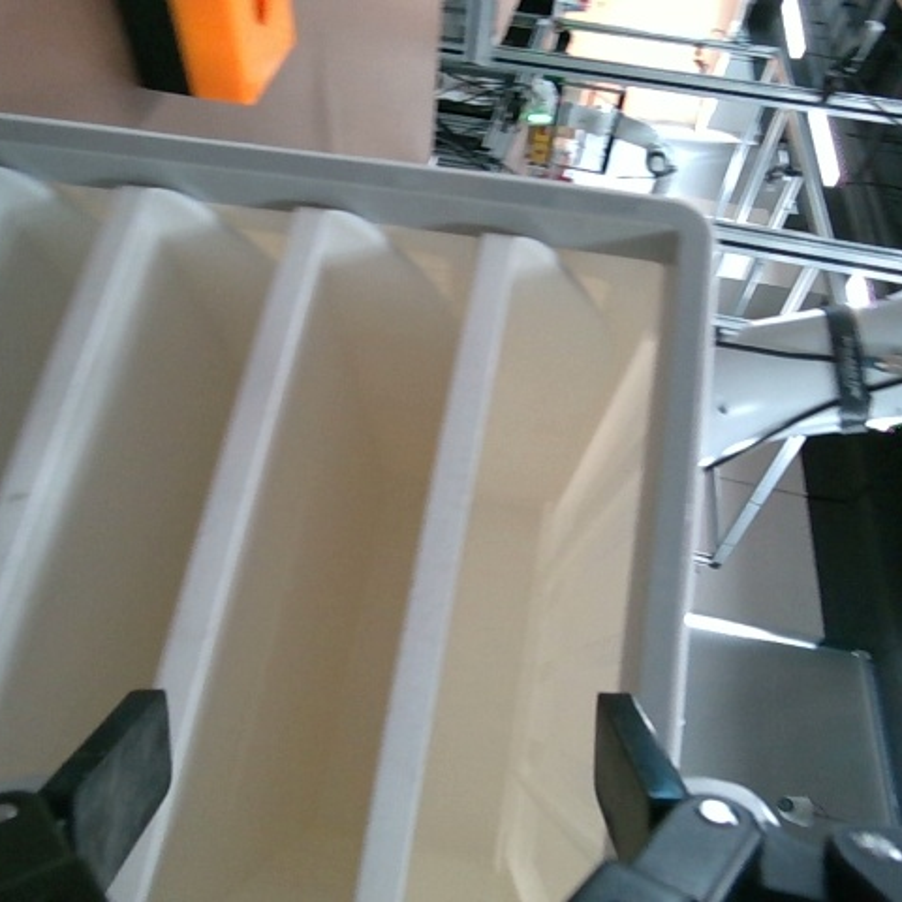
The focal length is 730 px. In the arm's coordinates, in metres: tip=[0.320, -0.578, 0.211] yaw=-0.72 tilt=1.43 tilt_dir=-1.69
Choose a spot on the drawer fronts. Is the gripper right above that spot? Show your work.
Drawer fronts: pixel (376, 778)
Spot straight below the gripper: left of the picture
Error right in the picture ≈ -0.006 m (as if seen from straight overhead; perspective puts the point's pixel right of the landing spot)
Error up in the picture ≈ -0.039 m
Picture right, in the arm's axes = (cos(yaw), sin(yaw)) = (cos(-0.72), sin(-0.72)) = (0.752, -0.659)
Picture up, in the arm's axes = (-sin(yaw), cos(yaw)) = (0.659, 0.752)
Move = error right × picture right + error up × picture up = -0.006 × (0.752, -0.659) + (-0.039) × (0.659, 0.752) = (-0.030, -0.025) m
Goal = tip + move = (0.320, -0.578) + (-0.030, -0.025) = (0.290, -0.603) m
Length of the move = √((-0.030)² + (-0.025)²) = 0.039 m
Lined up (within 0.02 m)? 0.039 ≥ 0.02, so no
